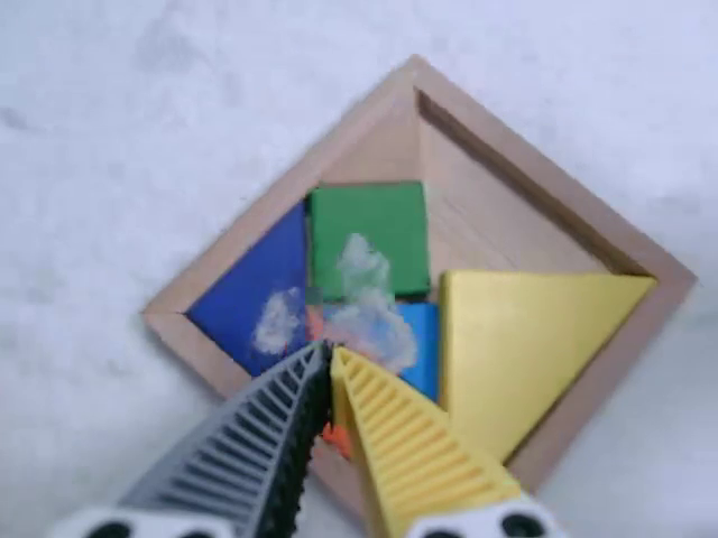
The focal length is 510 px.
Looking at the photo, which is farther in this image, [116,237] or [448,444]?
[116,237]

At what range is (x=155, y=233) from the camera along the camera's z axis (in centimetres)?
14.8

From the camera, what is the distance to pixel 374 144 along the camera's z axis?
15.3cm

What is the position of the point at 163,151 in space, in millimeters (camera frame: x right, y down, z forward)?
(-54, -33, 151)

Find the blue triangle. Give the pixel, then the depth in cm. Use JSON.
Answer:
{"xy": [251, 297], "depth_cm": 14.5}

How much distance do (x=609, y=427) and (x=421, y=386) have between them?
0.055 meters

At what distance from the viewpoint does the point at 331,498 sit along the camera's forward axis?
136 millimetres

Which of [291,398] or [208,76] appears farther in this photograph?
[208,76]

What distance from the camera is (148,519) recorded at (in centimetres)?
7.6

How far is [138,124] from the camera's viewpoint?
0.496 ft

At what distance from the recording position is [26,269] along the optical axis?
14.5 centimetres

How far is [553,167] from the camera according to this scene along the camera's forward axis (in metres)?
0.154

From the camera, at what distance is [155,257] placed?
0.483 ft

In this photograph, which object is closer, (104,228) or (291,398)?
(291,398)

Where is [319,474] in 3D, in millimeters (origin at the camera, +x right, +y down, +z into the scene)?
(-7, 56, 136)

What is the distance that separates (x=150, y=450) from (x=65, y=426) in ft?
0.078

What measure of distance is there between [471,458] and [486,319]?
0.058 m

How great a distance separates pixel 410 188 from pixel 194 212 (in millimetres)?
64
